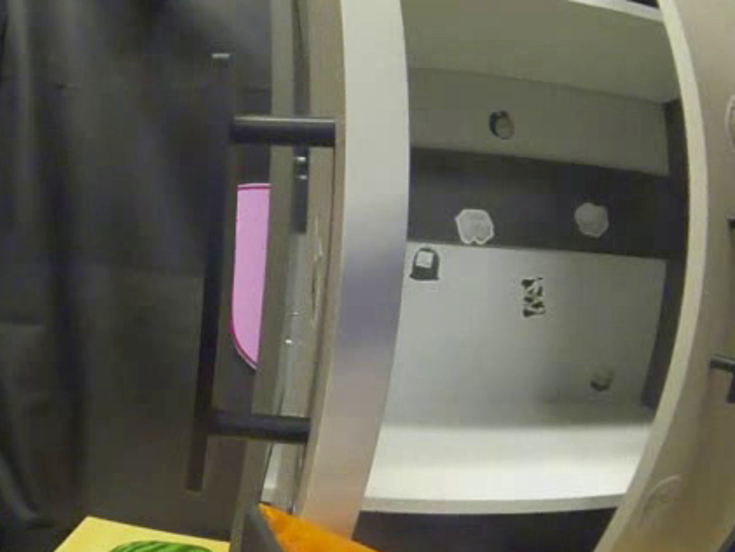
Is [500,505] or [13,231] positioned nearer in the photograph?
[500,505]

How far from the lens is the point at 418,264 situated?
67.4 centimetres

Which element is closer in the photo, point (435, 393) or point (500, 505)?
point (500, 505)

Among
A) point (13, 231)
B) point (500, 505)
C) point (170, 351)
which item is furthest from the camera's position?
point (170, 351)

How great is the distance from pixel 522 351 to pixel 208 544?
1.796ft

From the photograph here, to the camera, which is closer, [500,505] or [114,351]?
[500,505]

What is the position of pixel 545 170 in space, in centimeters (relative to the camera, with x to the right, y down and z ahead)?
(23.8, -14.3, 68.3)

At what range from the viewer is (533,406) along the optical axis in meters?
0.672

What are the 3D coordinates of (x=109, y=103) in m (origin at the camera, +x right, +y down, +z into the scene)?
(-0.341, -0.277, 0.678)

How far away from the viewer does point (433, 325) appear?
0.677 metres

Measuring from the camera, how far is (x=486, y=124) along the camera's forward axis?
0.669 m

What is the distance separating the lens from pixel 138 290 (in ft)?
2.367

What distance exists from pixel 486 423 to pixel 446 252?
227mm

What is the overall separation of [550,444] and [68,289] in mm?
661

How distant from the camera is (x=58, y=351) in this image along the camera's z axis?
70.3 centimetres

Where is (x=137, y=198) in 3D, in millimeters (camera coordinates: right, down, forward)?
(-308, -122, 702)

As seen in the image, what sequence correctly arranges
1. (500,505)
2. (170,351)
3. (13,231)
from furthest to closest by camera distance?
(170,351) > (13,231) > (500,505)

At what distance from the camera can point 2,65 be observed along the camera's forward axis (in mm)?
619

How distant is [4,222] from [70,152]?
14.9cm

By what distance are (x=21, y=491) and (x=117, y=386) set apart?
273 mm

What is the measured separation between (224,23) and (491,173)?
416 mm

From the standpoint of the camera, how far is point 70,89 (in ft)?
2.195

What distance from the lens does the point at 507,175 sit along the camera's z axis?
678 millimetres
